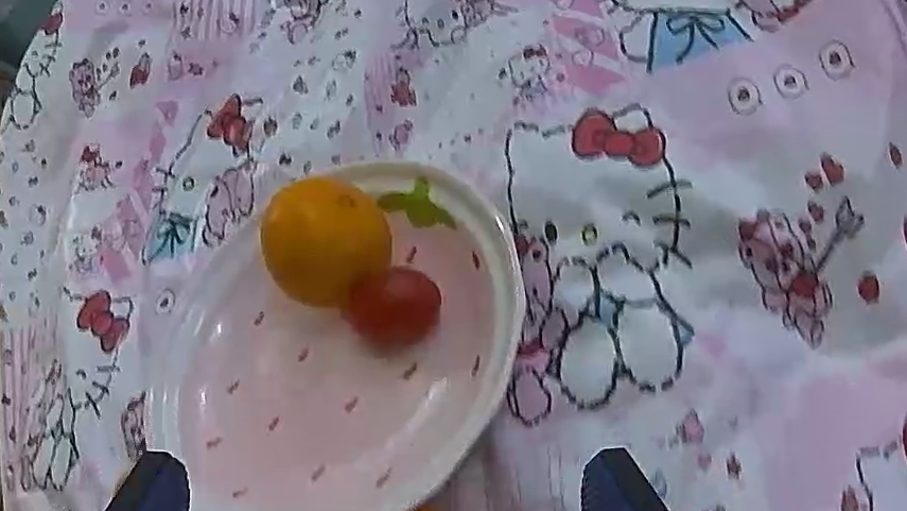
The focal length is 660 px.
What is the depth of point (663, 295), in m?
0.227
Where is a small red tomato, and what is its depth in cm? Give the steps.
Location: (396, 305)
Edge pixels: (363, 337), (425, 275)
Size in pixels = √((425 − 363)² + (337 − 275)²) = 88 px
Real size ≈ 3.9 cm
Distance = focal length × real size / size in pixels = 660 × 3.9 / 88 = 29.2 cm
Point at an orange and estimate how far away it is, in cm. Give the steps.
Location: (325, 233)
Edge pixels: (272, 278), (372, 198)
Size in pixels = √((372 − 272)² + (278 − 198)²) = 128 px
Real size ≈ 5.8 cm
Distance = focal length × real size / size in pixels = 660 × 5.8 / 128 = 29.9 cm
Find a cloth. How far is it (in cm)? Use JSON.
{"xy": [896, 267], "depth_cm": 18.2}
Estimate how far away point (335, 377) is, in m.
0.303
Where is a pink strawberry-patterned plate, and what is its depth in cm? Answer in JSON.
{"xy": [307, 439], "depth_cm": 29.2}
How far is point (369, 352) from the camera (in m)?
0.301
